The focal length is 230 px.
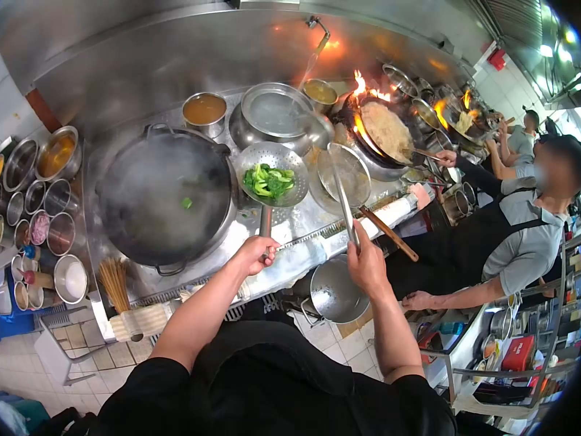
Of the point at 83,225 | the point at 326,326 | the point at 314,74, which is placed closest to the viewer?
the point at 83,225

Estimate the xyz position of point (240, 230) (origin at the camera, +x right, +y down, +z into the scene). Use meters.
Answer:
(-0.184, 0.047, 0.815)

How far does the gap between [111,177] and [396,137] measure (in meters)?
1.212

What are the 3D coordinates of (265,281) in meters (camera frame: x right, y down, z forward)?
(-0.075, 0.195, 0.672)

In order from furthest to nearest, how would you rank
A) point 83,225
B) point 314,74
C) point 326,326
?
point 326,326 > point 314,74 > point 83,225

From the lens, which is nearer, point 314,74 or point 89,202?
point 89,202

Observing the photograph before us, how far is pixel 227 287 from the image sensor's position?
17.80 inches

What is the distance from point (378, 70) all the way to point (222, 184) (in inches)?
52.85

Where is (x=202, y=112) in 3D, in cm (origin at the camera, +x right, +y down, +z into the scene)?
(-36.4, -43.9, 81.1)

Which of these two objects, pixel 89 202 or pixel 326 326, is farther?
pixel 326 326

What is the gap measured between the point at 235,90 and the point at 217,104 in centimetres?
19.1

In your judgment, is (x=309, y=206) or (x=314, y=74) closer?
(x=309, y=206)

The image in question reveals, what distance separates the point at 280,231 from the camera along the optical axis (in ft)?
2.770

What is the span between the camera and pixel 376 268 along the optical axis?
1.479 ft

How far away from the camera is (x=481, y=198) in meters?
1.186

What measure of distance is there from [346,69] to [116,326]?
5.832ft

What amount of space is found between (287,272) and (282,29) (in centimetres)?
123.5

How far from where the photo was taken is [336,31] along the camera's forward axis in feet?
3.456

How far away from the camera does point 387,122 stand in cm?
99.8

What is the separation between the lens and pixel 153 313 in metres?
0.575

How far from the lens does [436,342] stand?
1018 mm

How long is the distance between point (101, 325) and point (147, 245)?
0.372 metres

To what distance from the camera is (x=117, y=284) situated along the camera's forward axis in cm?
54.8
